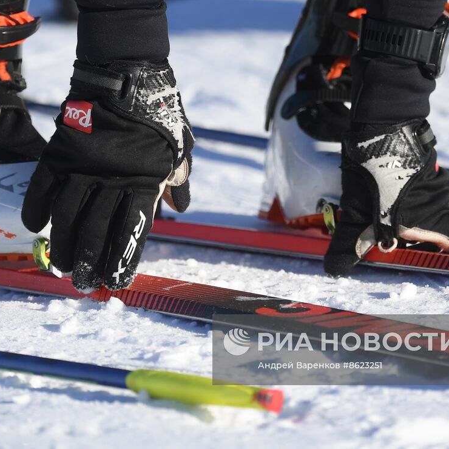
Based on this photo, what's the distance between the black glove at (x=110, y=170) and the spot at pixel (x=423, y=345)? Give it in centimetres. 27.4 centimeters
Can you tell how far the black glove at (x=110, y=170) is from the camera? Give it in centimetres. 92.8 centimeters
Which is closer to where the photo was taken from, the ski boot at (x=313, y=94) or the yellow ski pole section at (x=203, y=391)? The yellow ski pole section
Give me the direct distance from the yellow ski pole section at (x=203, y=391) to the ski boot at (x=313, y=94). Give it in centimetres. 38.4 centimeters
